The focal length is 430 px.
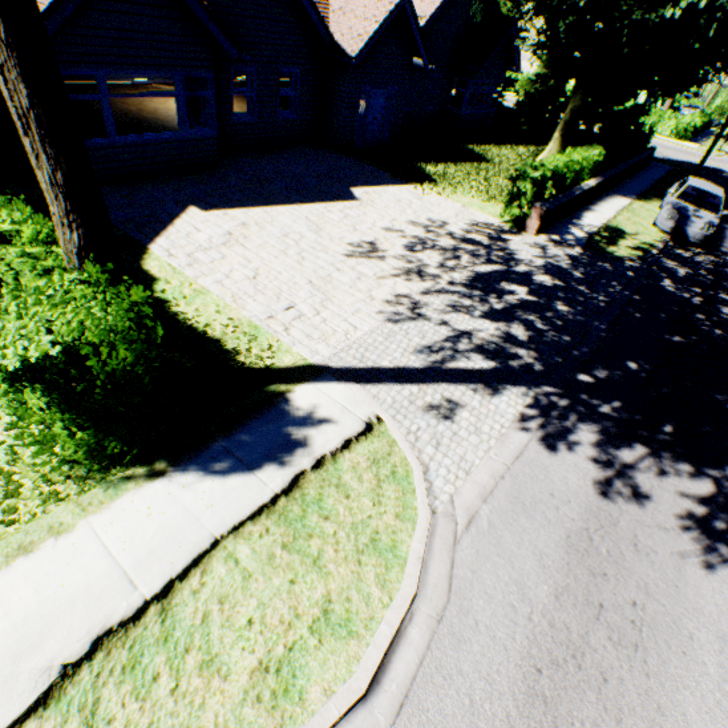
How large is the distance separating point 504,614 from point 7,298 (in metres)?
6.04

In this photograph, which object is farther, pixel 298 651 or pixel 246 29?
pixel 246 29

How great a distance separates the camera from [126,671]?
12.4 ft

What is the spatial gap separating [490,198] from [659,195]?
10.6 m

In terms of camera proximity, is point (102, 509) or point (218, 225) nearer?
point (102, 509)

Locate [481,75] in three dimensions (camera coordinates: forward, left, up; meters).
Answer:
(22.99, -6.44, 15.70)

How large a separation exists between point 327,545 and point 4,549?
3.26 m

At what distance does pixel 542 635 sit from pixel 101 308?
18.8ft

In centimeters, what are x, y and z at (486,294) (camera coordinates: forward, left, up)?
(1014, -298, 168)

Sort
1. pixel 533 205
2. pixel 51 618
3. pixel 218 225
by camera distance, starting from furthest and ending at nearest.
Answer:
pixel 533 205
pixel 218 225
pixel 51 618

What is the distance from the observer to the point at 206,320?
7.85 metres

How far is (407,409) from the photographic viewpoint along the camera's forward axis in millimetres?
6784

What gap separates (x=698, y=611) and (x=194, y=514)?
20.0ft

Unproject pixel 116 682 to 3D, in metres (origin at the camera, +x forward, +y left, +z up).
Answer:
(3.73, 2.13, -2.75)

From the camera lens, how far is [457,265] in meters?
11.2

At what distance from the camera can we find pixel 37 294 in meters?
4.11

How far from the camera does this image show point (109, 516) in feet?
15.8

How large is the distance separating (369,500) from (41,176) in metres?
5.02

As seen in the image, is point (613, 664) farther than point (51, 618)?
Yes

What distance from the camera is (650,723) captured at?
160 inches

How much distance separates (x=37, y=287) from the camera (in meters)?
4.12

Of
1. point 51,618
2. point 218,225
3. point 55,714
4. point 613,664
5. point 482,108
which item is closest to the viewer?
point 55,714

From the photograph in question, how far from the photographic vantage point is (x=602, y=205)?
1733cm
